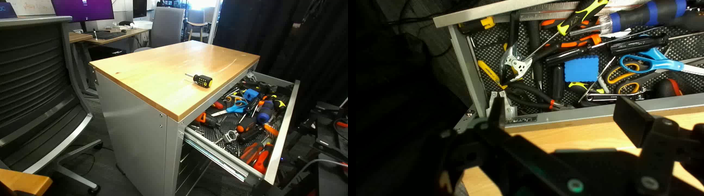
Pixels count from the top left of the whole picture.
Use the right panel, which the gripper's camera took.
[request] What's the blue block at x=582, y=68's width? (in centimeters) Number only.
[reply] 6.4
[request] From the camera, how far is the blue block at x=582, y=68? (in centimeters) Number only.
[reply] 37.9
